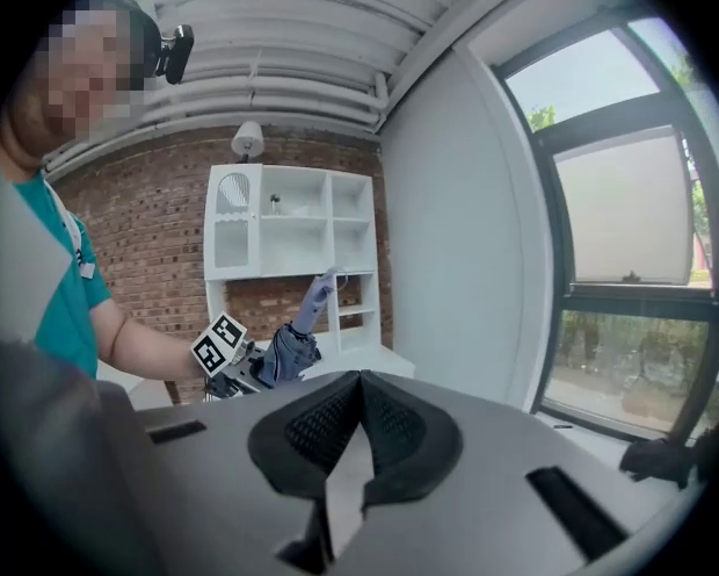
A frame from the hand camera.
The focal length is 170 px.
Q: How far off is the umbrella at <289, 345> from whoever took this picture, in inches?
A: It's roughly 10.3 inches from the lens.
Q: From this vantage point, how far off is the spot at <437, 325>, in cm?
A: About 108.8 centimetres from the camera.
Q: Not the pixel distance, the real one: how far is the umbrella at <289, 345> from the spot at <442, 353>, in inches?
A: Best guess: 42.5 inches.
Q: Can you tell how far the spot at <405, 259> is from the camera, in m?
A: 1.347 metres.
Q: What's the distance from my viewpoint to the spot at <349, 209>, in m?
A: The spot at <349, 209> sits about 1.292 metres away.
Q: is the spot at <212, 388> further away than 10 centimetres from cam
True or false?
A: true
